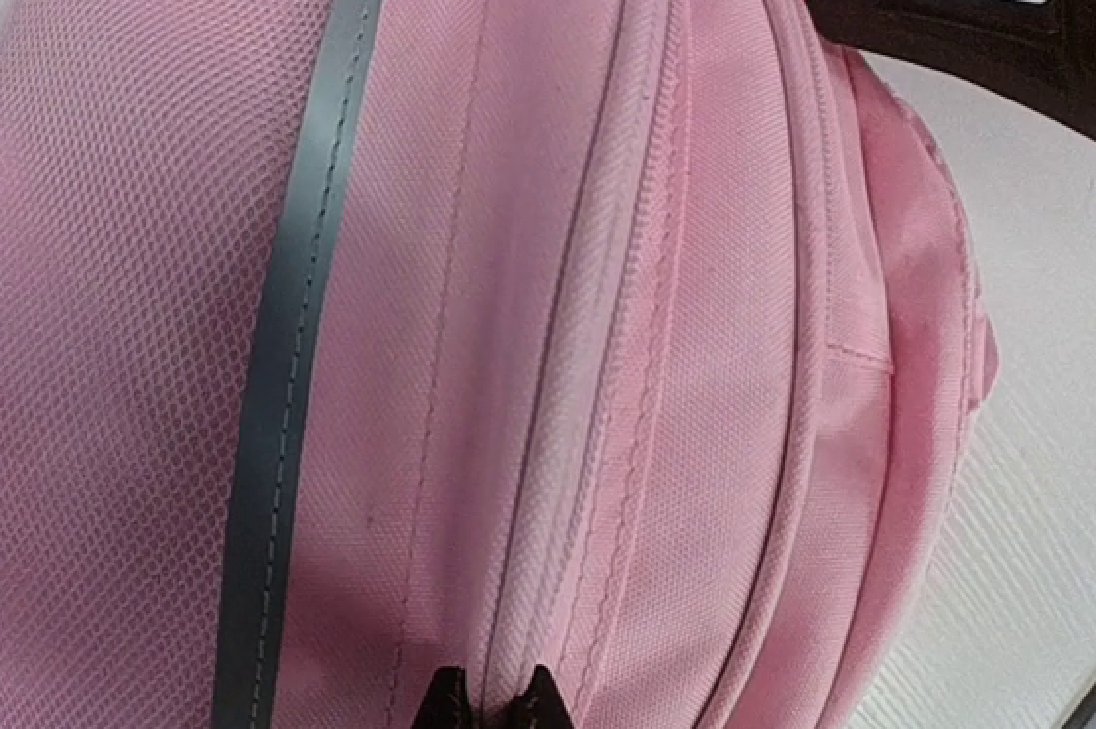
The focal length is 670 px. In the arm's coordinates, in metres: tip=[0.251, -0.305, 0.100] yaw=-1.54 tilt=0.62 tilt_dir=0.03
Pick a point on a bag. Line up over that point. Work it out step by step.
Bag: at (430, 302)
Where the gripper would land: (502, 687)
Error right in the image ≈ -0.011 m
Error up in the image ≈ 0.060 m
Image right, in the arm's axes = (cos(yaw), sin(yaw)) = (cos(-1.54), sin(-1.54)) = (0.031, -1.000)
Image up, in the arm's axes = (-sin(yaw), cos(yaw)) = (1.000, 0.031)
Move = error right × image right + error up × image up = -0.011 × (0.031, -1.000) + 0.060 × (1.000, 0.031) = (0.060, 0.013) m
Goal = tip + move = (0.251, -0.305) + (0.060, 0.013) = (0.311, -0.292) m
Distance to move = √(0.060² + 0.013²) = 0.061 m
Lined up before moving (within 0.02 m)? 0.061 ≥ 0.02, so no
